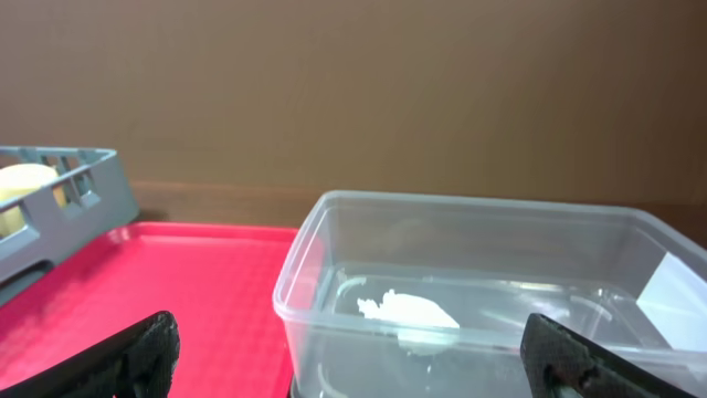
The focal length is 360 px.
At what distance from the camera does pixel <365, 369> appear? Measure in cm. 24.2 cm
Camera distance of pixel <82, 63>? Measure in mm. 597 mm
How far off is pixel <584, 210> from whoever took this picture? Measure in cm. 34.1 cm
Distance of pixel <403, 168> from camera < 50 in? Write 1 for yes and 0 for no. 1
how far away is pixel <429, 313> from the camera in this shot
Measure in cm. 29.9 cm
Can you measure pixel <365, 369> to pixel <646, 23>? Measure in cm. 57.9 cm
